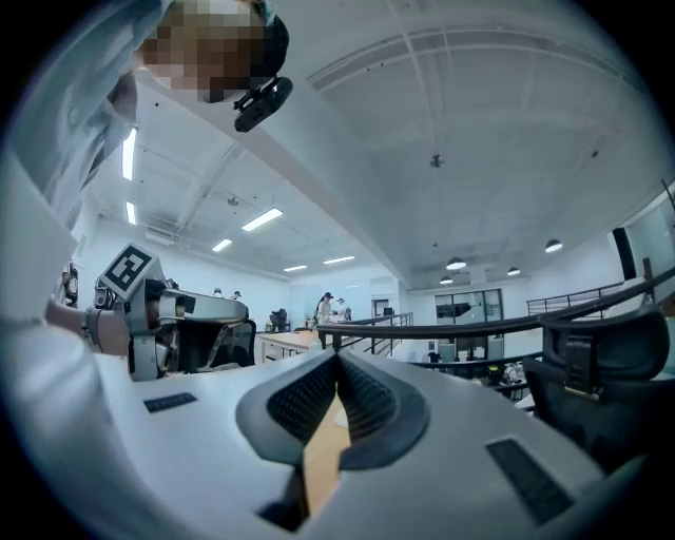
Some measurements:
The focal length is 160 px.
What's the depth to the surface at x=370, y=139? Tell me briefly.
198 cm or so.
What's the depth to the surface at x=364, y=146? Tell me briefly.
208 cm or so.
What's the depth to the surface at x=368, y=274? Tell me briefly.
558 cm or so.
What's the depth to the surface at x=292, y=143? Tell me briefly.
99 cm or so.
